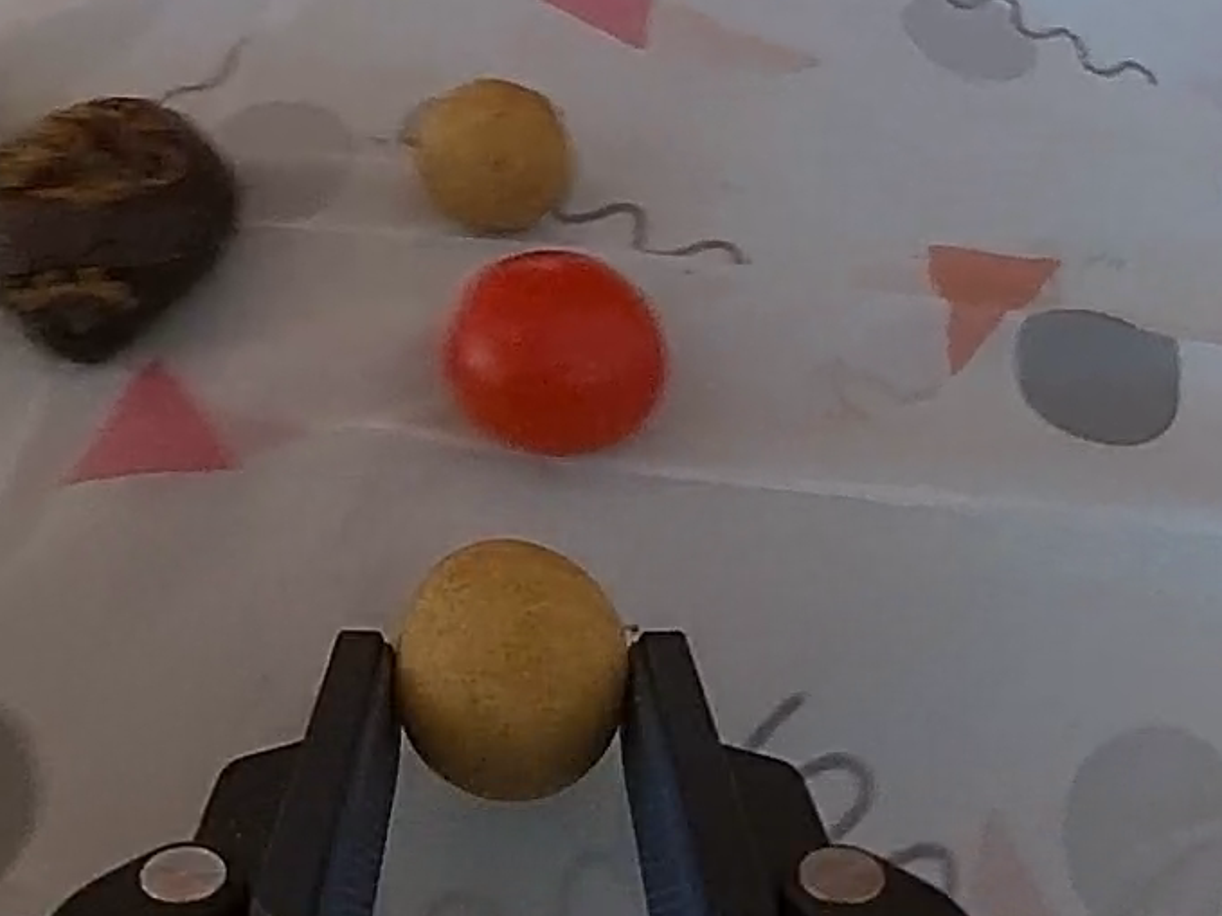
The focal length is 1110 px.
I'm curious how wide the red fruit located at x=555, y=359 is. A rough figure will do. Around 3cm.
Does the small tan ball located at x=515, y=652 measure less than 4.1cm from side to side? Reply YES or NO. YES.
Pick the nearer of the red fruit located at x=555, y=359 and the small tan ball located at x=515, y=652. The small tan ball.
